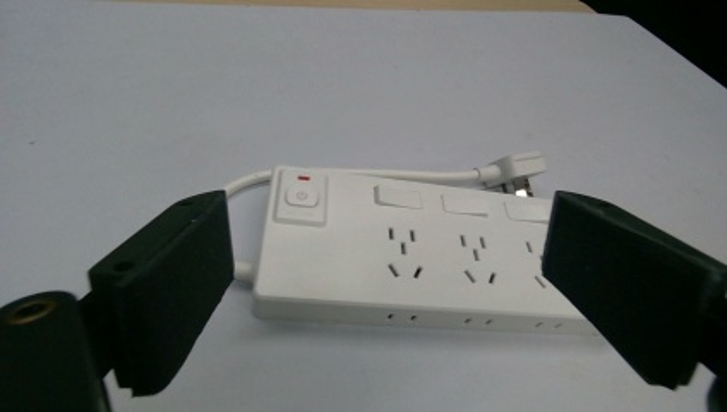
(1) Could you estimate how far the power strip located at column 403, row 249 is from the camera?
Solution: roughly 20.9 centimetres
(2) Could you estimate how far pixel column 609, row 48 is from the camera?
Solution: roughly 50.3 centimetres
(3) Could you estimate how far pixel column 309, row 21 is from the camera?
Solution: roughly 38.9 centimetres
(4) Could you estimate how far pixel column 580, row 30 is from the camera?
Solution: roughly 52.3 centimetres
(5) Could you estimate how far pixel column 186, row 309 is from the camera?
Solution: roughly 7.5 centimetres
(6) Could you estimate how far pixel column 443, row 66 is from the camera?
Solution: roughly 38.7 centimetres
